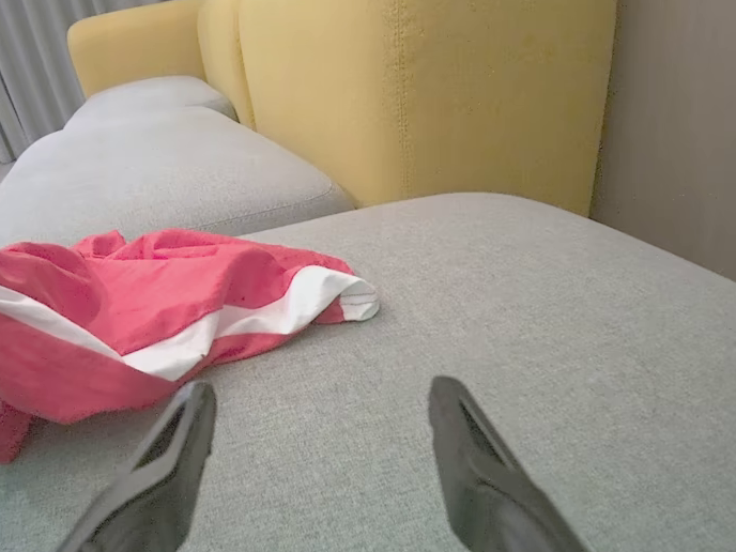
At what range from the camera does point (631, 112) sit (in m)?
0.73

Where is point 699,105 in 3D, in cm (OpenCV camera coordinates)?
(36.7, -18.7, 65.1)

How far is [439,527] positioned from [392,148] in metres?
0.56

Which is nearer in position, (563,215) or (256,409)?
(256,409)

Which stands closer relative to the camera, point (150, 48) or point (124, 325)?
point (124, 325)

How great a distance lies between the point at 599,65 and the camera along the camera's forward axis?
70.9 centimetres

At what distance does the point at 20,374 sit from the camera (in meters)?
0.20

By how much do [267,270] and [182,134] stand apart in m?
0.89

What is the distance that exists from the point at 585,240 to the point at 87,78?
2.81m

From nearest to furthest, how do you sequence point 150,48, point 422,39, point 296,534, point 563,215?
point 296,534 → point 563,215 → point 422,39 → point 150,48

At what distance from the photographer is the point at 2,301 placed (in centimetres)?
20.6

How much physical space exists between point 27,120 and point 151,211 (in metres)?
3.17

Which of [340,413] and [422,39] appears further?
[422,39]

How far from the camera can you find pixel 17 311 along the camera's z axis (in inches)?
8.19

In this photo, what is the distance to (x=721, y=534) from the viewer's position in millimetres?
194

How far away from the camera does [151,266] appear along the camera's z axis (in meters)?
0.33

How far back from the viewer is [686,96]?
66.3cm

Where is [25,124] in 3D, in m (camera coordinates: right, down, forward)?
(-2.085, -0.930, 3.157)

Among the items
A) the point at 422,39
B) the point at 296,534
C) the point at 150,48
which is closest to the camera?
the point at 296,534

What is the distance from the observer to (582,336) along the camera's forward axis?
30.4 centimetres

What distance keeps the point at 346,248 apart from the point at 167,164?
538 millimetres

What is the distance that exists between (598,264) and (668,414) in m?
0.16

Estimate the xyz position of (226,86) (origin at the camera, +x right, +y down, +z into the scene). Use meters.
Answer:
(-0.500, -0.661, 1.919)
